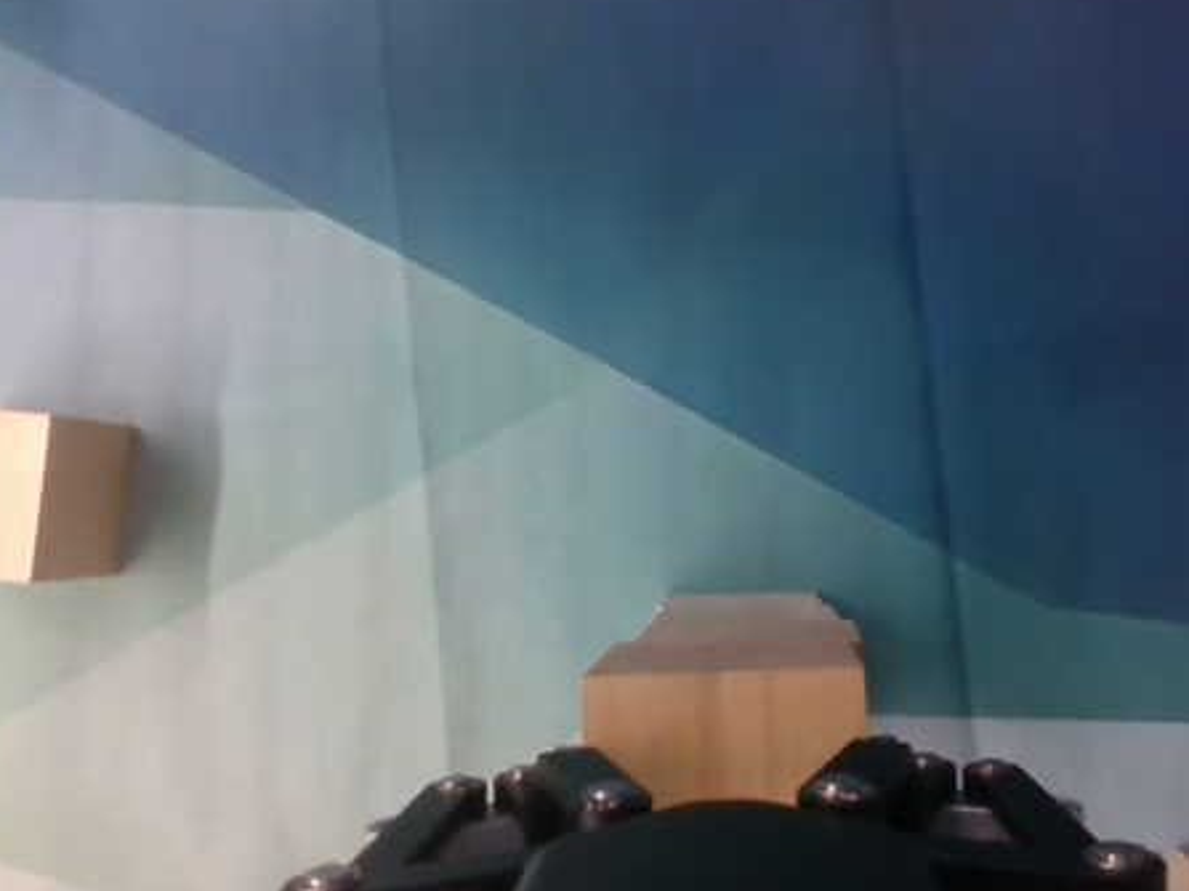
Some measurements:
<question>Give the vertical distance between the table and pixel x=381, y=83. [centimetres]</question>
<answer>0.0 cm.</answer>
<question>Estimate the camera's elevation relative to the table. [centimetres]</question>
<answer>47.8 cm.</answer>
